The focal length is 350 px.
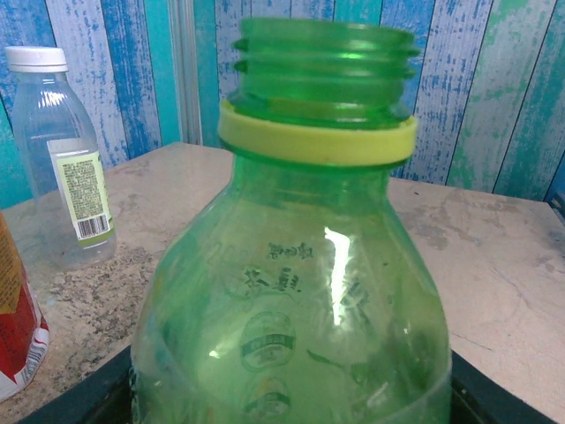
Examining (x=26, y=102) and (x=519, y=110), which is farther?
(x=519, y=110)

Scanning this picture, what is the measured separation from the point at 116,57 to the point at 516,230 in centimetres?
68.2

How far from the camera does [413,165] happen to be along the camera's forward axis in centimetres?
65.7

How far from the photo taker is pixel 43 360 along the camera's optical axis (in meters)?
0.248

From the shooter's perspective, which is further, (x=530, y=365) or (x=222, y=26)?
(x=222, y=26)

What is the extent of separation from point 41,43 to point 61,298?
38.3cm

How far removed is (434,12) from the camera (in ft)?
1.781

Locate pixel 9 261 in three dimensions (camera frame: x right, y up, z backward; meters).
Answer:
(-0.168, -0.030, -0.208)

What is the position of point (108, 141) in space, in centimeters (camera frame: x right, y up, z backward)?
(-31.3, 12.6, -60.9)

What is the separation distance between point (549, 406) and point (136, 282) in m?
0.344

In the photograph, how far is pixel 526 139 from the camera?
56.9cm

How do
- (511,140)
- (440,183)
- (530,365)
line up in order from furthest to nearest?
(440,183) → (511,140) → (530,365)

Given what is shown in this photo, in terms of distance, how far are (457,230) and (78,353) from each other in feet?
1.426

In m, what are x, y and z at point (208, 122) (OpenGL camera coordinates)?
(-0.173, 0.206, -0.789)

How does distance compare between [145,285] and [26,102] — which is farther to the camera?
[145,285]

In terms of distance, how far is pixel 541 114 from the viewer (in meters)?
0.548

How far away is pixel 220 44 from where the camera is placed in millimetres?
704

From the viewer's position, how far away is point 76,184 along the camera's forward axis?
30.5 centimetres

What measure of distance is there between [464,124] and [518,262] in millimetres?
298

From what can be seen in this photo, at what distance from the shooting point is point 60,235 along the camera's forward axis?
32.4 cm

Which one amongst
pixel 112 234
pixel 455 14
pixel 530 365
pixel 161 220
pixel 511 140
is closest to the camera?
pixel 530 365

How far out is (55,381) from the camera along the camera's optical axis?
234mm

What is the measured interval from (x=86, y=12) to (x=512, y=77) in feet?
2.216
